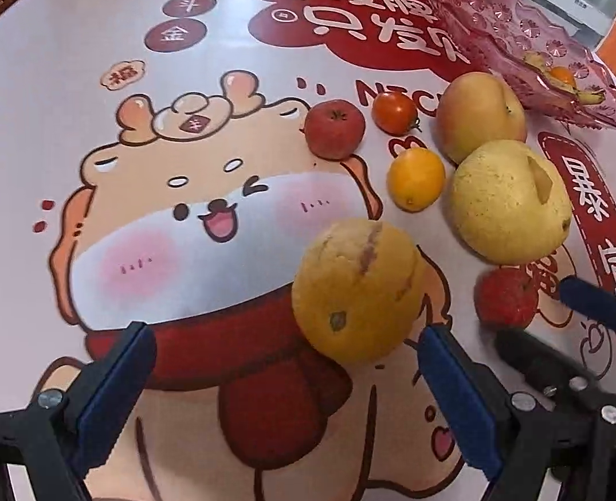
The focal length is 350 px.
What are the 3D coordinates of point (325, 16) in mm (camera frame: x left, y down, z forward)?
(-21, -232, 296)

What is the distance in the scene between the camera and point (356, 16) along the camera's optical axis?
1.007 ft

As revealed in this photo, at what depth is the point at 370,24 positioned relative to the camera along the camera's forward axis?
30.2cm

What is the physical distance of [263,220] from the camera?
0.580 feet

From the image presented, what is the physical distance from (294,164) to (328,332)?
109 mm

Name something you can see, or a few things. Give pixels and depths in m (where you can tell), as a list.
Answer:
- big yellow pear (509, 202): 0.143 m
- pink glass fruit plate (537, 55)
- large apple (480, 124): 0.178 m
- streaked yellow fruit (357, 290): 0.113 m

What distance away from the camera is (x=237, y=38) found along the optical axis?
0.254 m

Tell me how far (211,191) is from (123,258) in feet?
0.190

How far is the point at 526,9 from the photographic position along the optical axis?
315 mm

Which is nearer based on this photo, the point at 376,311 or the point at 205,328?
the point at 376,311

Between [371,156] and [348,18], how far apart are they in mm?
200

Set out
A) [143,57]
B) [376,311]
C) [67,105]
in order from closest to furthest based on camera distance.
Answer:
[376,311] < [67,105] < [143,57]

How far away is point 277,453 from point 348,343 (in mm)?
58

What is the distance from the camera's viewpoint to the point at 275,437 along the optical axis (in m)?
0.131

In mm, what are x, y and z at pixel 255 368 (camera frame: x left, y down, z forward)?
(22, 50, 143)

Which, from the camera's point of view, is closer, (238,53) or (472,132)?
(472,132)

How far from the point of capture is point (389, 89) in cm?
24.9

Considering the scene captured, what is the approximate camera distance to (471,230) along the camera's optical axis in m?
0.164
